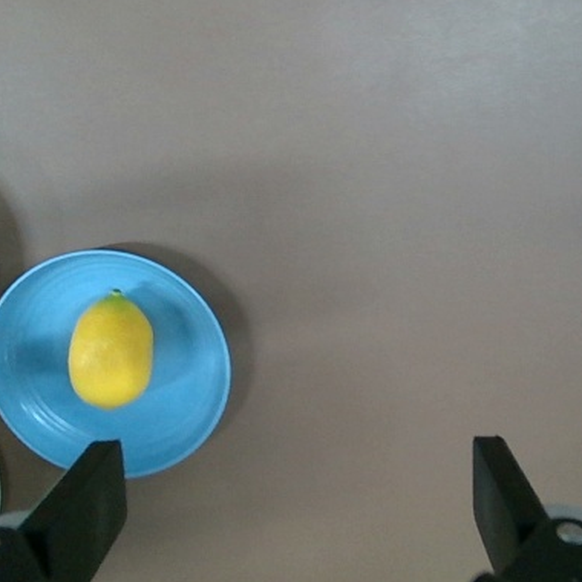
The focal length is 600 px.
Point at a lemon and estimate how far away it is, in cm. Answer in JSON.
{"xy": [109, 359], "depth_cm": 43.4}
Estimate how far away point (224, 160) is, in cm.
47.0
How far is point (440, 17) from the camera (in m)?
0.451
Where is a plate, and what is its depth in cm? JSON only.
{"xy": [170, 420], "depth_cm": 49.8}
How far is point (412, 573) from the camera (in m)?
0.550
